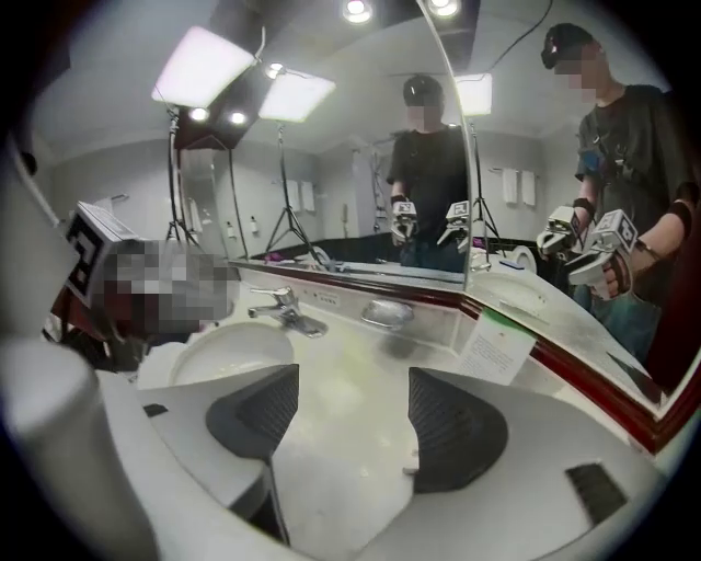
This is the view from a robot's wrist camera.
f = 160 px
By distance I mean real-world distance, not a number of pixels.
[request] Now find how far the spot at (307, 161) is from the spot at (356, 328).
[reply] 89.2 inches.
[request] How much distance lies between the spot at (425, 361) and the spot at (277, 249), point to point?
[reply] 73.6 inches.
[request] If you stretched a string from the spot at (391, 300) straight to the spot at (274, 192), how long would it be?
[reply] 73.1 inches.
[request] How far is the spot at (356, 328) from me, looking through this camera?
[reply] 17.6 inches.
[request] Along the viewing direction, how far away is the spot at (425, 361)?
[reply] 12.1 inches.
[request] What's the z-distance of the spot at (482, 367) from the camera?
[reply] 7.6 inches.
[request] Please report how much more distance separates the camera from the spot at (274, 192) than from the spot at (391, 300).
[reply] 47.8 inches.
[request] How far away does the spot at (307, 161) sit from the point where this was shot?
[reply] 71.6 inches.
